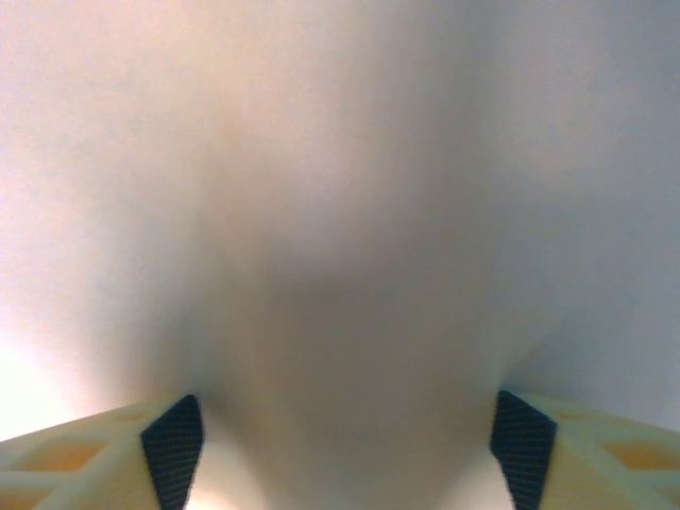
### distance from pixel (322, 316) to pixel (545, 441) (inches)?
1.9 inches

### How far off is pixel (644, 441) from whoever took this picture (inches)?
2.7 inches

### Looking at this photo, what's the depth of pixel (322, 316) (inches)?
3.5 inches

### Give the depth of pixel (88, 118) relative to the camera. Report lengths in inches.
3.3 inches

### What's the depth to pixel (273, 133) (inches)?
3.3 inches

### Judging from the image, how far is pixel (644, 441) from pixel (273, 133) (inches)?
3.4 inches

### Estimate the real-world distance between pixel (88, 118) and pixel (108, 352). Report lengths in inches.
2.0 inches

